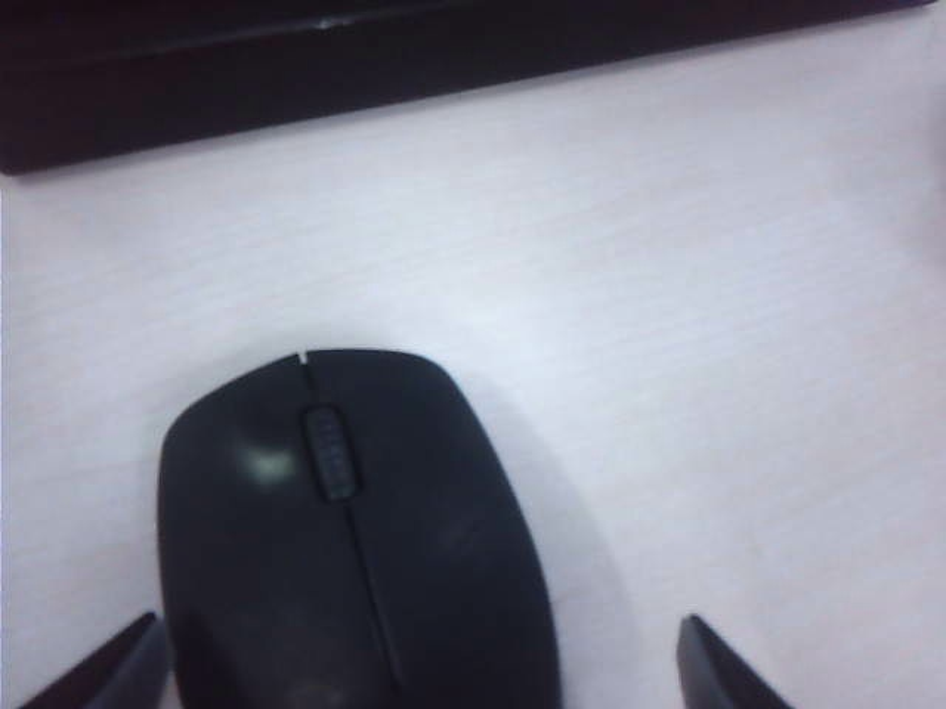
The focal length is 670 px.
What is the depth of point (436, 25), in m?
0.160
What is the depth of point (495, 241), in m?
0.169
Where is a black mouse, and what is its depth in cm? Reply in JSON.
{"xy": [356, 539], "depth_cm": 11.0}
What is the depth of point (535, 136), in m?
0.184
